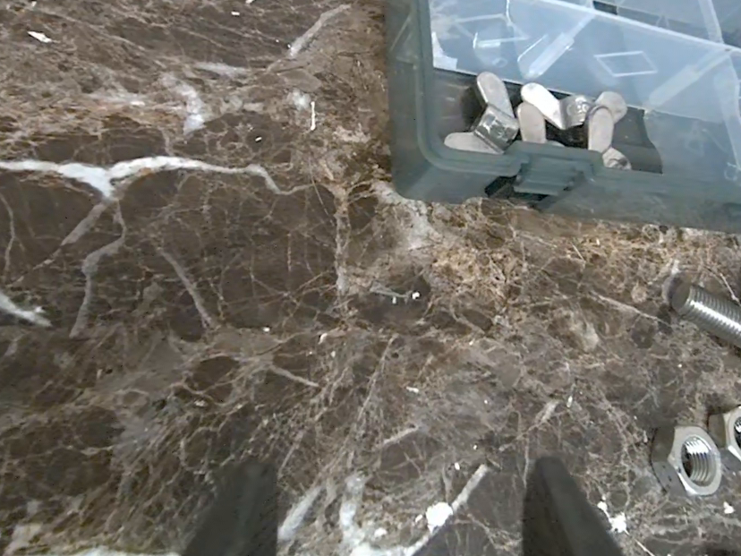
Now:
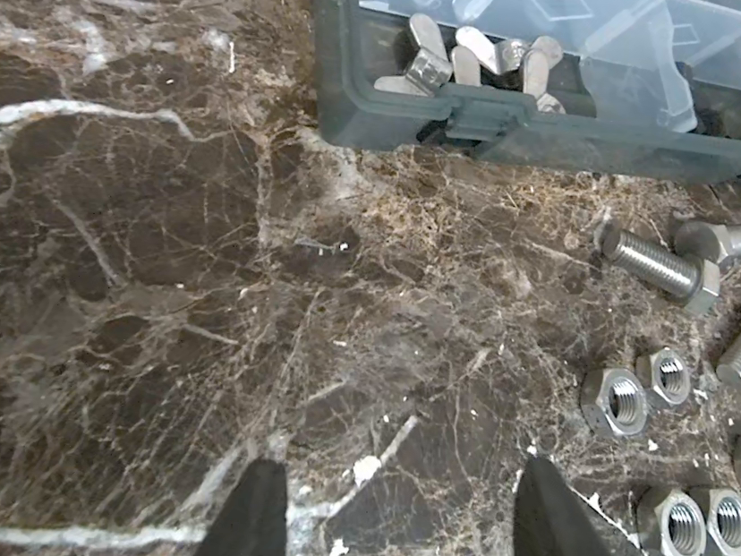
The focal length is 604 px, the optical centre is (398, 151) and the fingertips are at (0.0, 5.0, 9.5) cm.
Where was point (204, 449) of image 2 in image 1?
[287, 487]
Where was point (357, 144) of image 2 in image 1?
[428, 197]
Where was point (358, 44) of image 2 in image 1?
[432, 105]
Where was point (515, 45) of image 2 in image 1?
[579, 100]
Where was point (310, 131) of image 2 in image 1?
[384, 184]
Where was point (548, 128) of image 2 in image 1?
[613, 183]
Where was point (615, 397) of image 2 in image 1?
[688, 456]
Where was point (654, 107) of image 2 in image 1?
[721, 162]
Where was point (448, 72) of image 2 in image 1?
[515, 129]
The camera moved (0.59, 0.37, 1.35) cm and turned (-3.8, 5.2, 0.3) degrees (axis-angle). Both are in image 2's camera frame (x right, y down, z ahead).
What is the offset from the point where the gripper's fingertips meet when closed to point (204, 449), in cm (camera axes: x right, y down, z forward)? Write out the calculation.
Same point in image 1: (287, 487)
Lens distortion: small
Without the rotation = (287, 487) rotated by (3.8, -5.2, -0.3) degrees = (236, 443)
Shift in x = 236 - 204 = 32 px
Pixels from centre = 236 - 398 = -162 px
Depth = (focal length * move right - pixels from centre * move ahead) / shift = (604 * 0.59 - (-162) * 1.35) / 32 = (356.36 - (-218.7)) / 32 = 575.06 / 32 = 18.0 cm
Right of the camera ≈ -5.8 cm
Down from the camera ≈ 8.3 cm
From the fingertips = (right, down, depth) - fingertips = (-5.8, 8.3, 18.0) - (0.0, 5.0, 9.5) = (-5.8, 3.3, 8.5) cm
Between the fingers? no
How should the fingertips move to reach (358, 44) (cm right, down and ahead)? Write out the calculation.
Same point in image 1: (432, 105)
Lens distortion: small, but non-square pixels can throw off triangulation
Estimated depth ≈ 20.1 cm
Right of the camera ≈ -1.3 cm
Down from the camera ≈ -3.3 cm
From the fingertips = (right, down, depth) - fingertips = (-1.3, -3.3, 20.1) - (0.0, 5.0, 9.5) = (-1.3, -8.3, 10.6) cm
Between the fingers? no
